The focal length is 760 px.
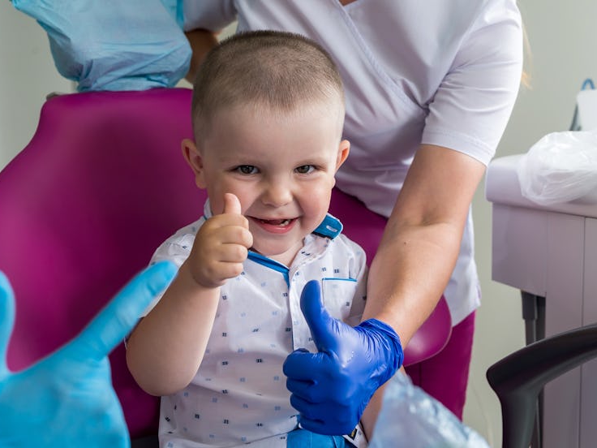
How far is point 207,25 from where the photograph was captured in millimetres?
1305

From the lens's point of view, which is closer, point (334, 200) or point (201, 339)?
point (201, 339)

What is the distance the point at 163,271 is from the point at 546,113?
1.59m

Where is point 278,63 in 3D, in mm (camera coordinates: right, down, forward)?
(-23, -185, 877)

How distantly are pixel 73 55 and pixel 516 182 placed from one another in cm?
73

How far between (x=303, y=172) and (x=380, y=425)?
369 mm

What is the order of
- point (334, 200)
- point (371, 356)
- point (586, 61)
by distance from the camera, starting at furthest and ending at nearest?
point (586, 61) → point (334, 200) → point (371, 356)

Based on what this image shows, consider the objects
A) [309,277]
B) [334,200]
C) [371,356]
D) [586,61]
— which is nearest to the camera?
[371,356]

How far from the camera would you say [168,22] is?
1135mm

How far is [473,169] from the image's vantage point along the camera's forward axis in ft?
3.63

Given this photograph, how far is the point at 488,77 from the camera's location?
1119 mm

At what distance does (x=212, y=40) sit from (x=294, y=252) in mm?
505

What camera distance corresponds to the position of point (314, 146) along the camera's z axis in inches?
34.0

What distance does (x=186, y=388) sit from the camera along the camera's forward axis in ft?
3.10

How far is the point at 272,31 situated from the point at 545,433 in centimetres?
81

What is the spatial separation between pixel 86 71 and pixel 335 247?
0.43 m

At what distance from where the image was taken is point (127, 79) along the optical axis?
111 centimetres

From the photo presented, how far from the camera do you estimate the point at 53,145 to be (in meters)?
1.01

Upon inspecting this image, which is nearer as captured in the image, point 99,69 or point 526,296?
point 99,69

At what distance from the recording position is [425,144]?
3.68 feet

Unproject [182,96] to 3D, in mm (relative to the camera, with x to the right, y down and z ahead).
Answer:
(-171, -189, 1121)

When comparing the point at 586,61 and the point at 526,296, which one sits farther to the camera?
the point at 586,61

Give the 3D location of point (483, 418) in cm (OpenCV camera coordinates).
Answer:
(52, 55, 216)
